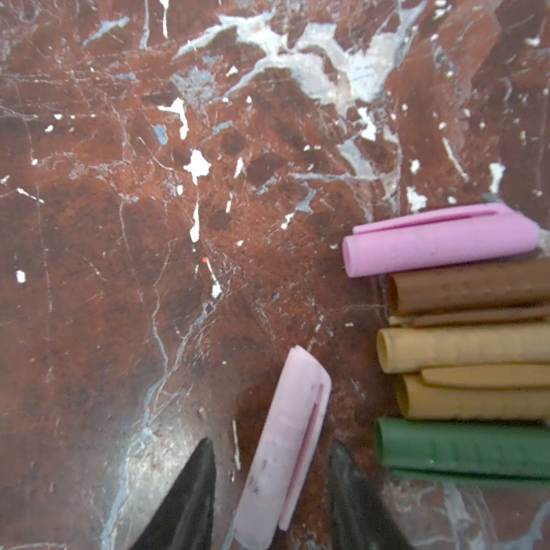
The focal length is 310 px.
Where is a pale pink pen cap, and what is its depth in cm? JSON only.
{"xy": [283, 442], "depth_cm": 9.9}
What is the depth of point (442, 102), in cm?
11.3
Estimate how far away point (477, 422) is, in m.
0.094
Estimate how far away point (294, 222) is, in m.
0.115
